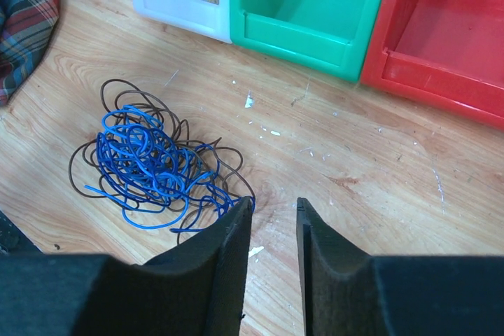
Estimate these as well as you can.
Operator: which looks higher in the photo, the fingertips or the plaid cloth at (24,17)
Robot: the plaid cloth at (24,17)
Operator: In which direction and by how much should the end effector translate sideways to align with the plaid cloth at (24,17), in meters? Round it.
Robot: 0.30 to the left
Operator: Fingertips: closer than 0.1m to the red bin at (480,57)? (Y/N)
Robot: N
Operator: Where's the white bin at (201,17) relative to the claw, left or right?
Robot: left
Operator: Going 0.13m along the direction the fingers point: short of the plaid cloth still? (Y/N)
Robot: Y
